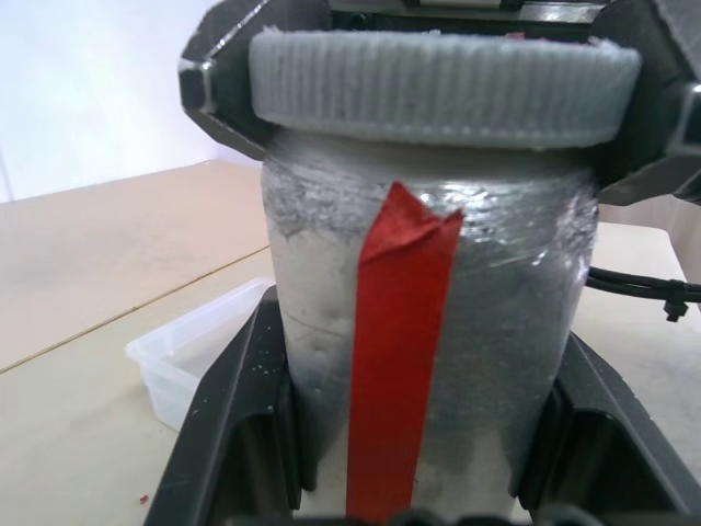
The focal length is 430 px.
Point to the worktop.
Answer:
[99,251]

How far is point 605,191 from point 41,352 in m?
0.31

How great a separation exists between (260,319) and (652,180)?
0.06m

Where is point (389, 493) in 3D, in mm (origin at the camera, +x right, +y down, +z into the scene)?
(6, 33, 61)

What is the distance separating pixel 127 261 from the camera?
39.2 centimetres

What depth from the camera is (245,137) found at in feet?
0.20

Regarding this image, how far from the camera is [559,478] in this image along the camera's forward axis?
63 mm

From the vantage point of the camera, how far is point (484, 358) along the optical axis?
0.181ft

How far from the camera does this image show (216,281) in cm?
37.0

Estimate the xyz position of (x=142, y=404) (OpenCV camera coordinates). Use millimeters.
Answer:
(-109, 73, 224)

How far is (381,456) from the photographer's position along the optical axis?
59 millimetres

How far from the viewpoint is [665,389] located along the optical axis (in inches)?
9.88

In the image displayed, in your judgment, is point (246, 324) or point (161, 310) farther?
point (161, 310)

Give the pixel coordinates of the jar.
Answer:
(426, 330)

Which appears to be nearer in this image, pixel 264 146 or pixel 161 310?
pixel 264 146

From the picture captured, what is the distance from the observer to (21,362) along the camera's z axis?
0.834 ft

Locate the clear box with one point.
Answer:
[186, 350]

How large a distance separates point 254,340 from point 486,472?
0.04m

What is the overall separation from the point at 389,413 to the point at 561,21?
71mm
